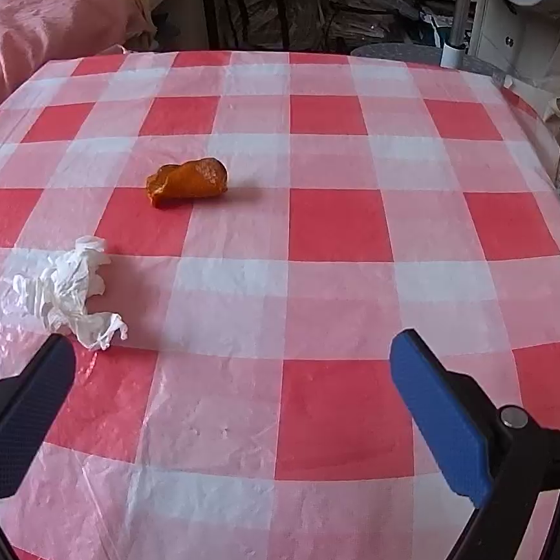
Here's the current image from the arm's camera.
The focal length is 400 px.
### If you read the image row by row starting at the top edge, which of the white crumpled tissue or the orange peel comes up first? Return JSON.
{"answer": "the orange peel"}

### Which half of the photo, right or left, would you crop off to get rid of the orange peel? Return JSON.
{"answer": "left"}

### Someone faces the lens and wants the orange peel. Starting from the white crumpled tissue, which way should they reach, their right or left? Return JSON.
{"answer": "left"}

